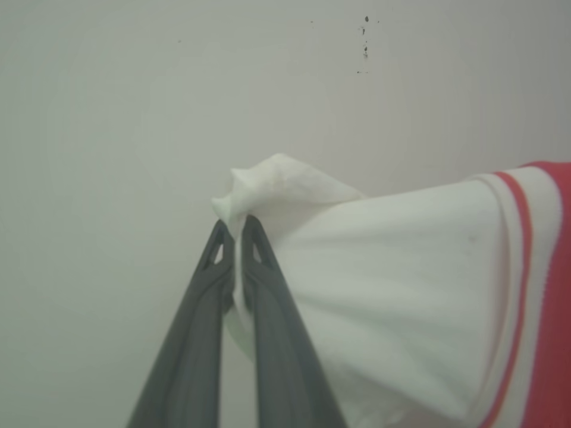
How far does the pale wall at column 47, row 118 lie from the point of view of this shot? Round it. Its depth is about 11 inches.
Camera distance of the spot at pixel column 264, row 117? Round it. I'd estimate 13 inches.
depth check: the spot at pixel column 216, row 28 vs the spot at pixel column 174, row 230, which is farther The more distant is the spot at pixel column 174, row 230.
